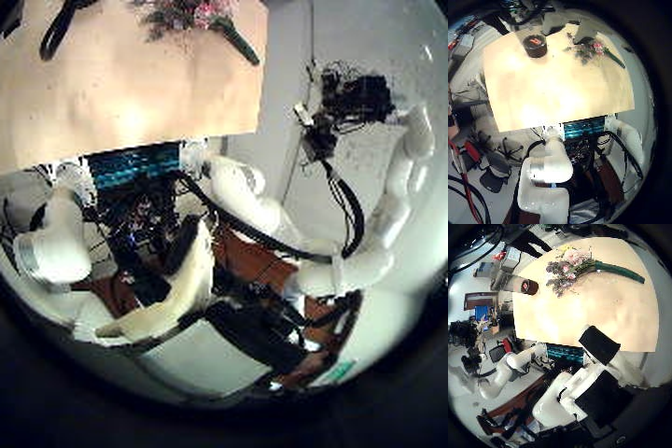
- 3D distance between the pale wooden table @ (609, 303) and the surface at (537, 368): 220.9 centimetres
- the pale wooden table @ (609, 303)/the vase @ (529, 287) farther from lens: the vase
- the surface at (533, 335) depth: 59.4 centimetres
- estimated depth of the surface at (505, 352): 176.4 centimetres
- measured distance the vase @ (529, 287) to the surface at (508, 283): 15.4 centimetres
- line length the surface at (548, 304) to the surface at (505, 352): 217.9 centimetres
- farther one between the surface at (537, 368) and the surface at (572, 344): the surface at (537, 368)
